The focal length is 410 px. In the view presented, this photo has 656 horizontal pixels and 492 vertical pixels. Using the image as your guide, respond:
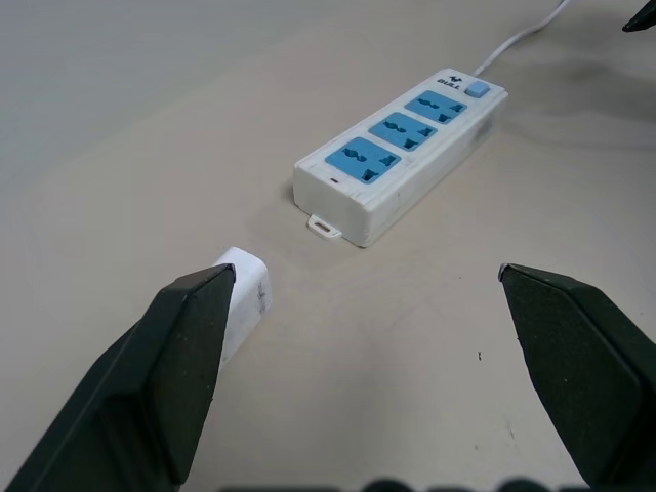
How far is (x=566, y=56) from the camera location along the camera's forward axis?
1.262ft

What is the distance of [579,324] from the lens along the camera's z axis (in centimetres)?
7.2

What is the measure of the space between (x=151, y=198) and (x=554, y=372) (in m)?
0.232

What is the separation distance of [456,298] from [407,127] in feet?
0.384

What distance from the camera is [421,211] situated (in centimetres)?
24.7

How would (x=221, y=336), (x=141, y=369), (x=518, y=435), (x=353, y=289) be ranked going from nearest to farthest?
(x=141, y=369)
(x=221, y=336)
(x=518, y=435)
(x=353, y=289)

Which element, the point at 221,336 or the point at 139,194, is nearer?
the point at 221,336

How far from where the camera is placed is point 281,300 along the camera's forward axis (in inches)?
7.97

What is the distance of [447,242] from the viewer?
9.05 inches

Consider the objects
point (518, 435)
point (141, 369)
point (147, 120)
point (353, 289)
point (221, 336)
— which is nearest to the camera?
point (141, 369)

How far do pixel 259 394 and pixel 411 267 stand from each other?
0.102 m

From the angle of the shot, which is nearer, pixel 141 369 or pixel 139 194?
pixel 141 369

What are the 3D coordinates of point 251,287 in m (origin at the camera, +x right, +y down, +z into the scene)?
(-0.033, 0.017, 0.175)

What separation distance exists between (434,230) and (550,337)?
6.23 inches

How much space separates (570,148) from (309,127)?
0.631 ft

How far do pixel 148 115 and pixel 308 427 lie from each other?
260 millimetres

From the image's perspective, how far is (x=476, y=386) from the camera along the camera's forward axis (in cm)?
17.1

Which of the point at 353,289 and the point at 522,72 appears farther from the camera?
the point at 522,72

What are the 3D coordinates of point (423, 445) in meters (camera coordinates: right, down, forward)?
(0.037, 0.076, 0.155)

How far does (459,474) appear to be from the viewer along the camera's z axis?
148 millimetres

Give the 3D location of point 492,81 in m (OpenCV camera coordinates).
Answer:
(0.144, -0.146, 0.352)

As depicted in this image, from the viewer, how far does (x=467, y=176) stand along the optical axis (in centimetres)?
26.9

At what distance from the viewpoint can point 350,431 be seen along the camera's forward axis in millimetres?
158
